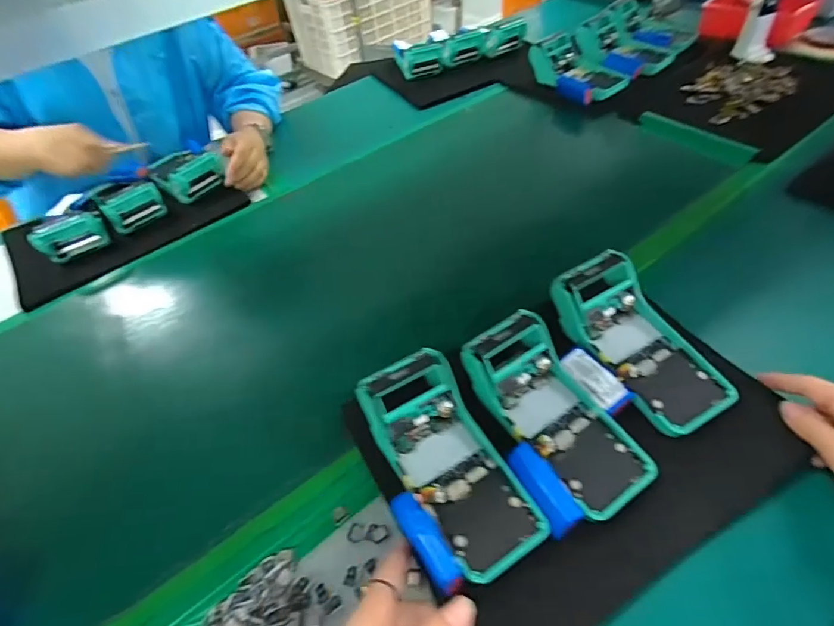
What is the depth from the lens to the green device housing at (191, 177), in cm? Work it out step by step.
Opposite edges: (147, 175), (225, 175)
True size across the view: about 13.1 cm
Apparent size = 225 - 147 = 78 px
Focal length: about 450 px
Distance = focal length * true size / apparent size = 450 * 13.1 / 78 = 75.6 cm
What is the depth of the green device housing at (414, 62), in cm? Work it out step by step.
Opposite edges: (393, 57), (442, 57)
True size across the view: about 10.7 cm
Apparent size = 442 - 393 = 49 px
Distance = focal length * true size / apparent size = 450 * 10.7 / 49 = 98.3 cm
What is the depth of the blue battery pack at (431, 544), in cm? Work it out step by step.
Opposite edges: (399, 494), (456, 590)
True size across the view: about 8.1 cm
Apparent size = sqrt((456 - 399)^2 + (590 - 494)^2) = 112 px
Distance = focal length * true size / apparent size = 450 * 8.1 / 112 = 32.5 cm
